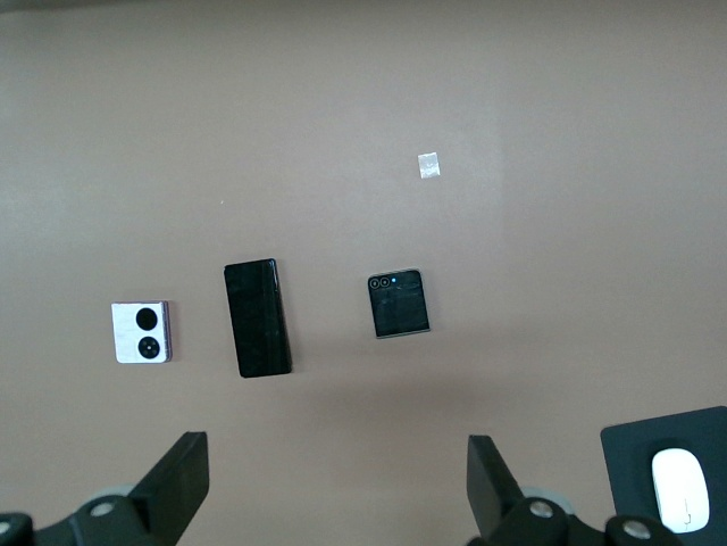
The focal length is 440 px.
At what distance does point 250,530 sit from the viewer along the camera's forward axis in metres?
0.626

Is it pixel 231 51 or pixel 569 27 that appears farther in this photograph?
pixel 231 51

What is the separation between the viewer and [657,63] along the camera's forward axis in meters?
0.526

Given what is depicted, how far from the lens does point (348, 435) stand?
60.2 centimetres

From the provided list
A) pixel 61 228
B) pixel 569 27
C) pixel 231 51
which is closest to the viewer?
pixel 569 27

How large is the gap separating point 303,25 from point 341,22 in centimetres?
4.9

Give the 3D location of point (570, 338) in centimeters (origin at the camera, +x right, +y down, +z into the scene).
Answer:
(26.2, 7.8, 56.4)

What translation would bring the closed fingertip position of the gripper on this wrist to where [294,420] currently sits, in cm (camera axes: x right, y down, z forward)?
(-9.0, 13.4, 44.3)

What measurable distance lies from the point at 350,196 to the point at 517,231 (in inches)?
8.61

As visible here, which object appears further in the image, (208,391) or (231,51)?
(208,391)

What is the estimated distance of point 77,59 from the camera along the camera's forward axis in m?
0.592

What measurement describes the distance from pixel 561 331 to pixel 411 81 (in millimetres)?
372

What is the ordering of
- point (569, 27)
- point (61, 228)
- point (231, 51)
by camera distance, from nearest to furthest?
1. point (569, 27)
2. point (231, 51)
3. point (61, 228)

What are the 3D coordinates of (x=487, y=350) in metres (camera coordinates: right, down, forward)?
(0.158, 0.095, 0.575)

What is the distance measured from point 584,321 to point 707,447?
8.91 inches

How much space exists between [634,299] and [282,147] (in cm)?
49.2

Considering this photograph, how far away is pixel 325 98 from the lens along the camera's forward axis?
56.6cm

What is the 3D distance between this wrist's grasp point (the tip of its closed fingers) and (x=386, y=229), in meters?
0.430

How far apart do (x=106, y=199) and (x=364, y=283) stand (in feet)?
1.238

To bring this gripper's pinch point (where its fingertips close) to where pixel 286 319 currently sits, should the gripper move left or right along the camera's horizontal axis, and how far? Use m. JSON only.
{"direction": "left", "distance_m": 0.098}

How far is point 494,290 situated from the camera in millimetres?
568

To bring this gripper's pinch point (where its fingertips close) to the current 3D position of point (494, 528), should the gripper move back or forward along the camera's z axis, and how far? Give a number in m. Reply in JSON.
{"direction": "back", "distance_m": 0.049}

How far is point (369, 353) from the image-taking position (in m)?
0.590

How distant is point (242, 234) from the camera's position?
0.593 metres

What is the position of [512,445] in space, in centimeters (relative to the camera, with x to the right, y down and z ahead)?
(19.4, 22.2, 58.2)

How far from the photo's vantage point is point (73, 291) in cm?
62.2
